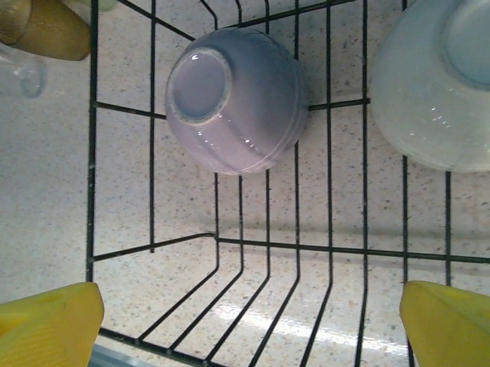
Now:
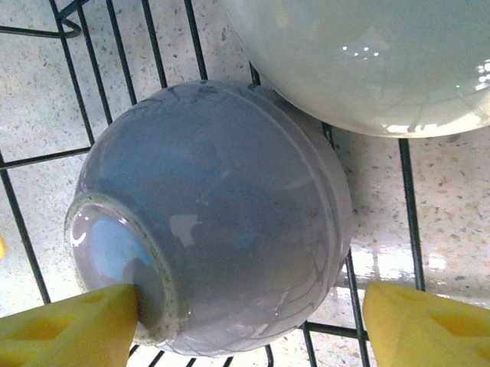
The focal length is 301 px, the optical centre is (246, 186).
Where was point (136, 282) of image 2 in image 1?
moved
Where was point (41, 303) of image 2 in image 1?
[79, 254]
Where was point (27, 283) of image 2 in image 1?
[69, 234]
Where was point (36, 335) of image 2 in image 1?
on the gripper
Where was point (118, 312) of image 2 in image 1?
on the gripper
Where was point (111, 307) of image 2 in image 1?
on the gripper
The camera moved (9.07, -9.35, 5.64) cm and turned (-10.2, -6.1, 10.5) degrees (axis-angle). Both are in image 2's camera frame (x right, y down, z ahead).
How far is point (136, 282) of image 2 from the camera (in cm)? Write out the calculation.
In image 1: it moved, so can't triangulate
Depth ≈ 8.4 cm
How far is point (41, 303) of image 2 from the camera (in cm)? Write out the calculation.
In image 1: (79, 254)
Lens distortion: small
With the camera's turn undone = (79, 254) rotated by (10.2, 6.1, -10.5) degrees = (132, 222)
Shift in x = 132 - 41 = 91 px
Pixels from centre = 132 - 246 = -114 px
Depth = (focal length · move right - pixels from centre · move ahead) / shift = (301 · 9.07 - (-114) · 5.64) / 91 = (2730.07 - (-642.96)) / 91 = 3373.03 / 91 = 37.1 cm
